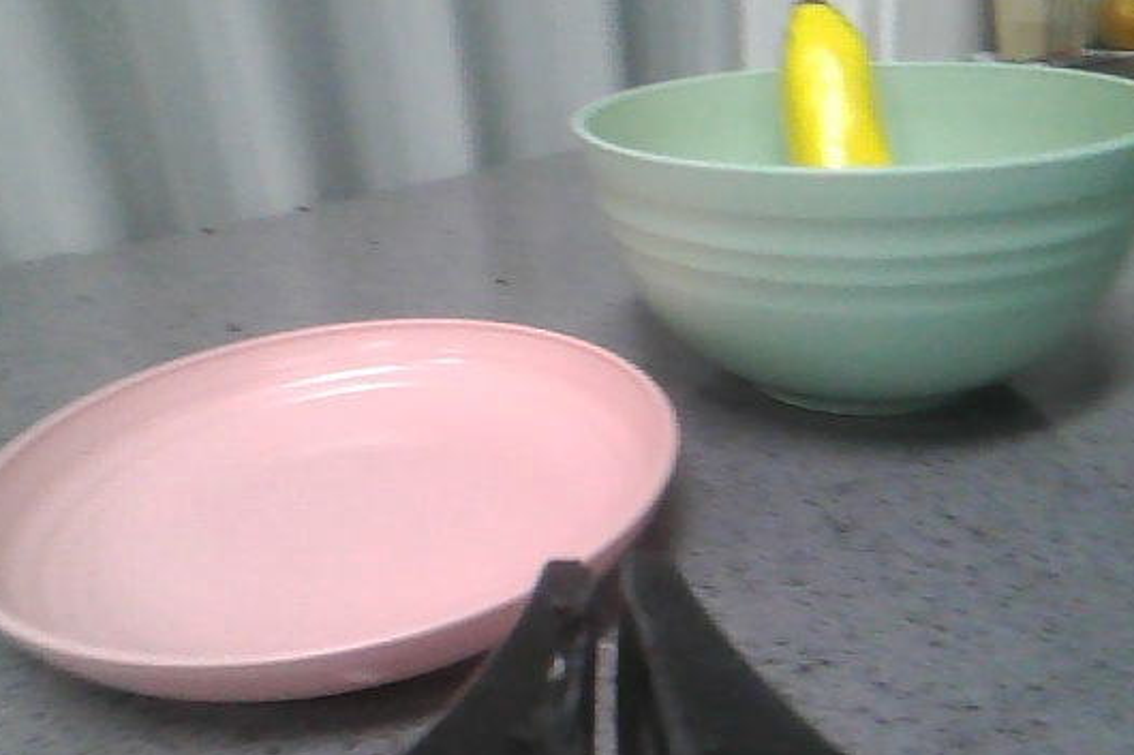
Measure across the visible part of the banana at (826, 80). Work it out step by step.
True size: about 3.5 cm
Opposite edges: (783, 85), (872, 76)
Apparent size = sqrt((872 - 783)^2 + (85 - 76)^2) = 89 px
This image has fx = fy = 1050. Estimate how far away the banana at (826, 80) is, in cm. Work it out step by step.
Distance from the camera = focal length * true size / apparent size = 1050 * 3.5 / 89 = 41.3 cm
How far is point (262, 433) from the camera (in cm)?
36.0
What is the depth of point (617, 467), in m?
0.32
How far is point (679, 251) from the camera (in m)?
0.32
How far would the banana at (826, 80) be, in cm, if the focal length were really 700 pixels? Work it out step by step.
Distance from the camera = focal length * true size / apparent size = 700 * 3.5 / 89 = 27.5 cm
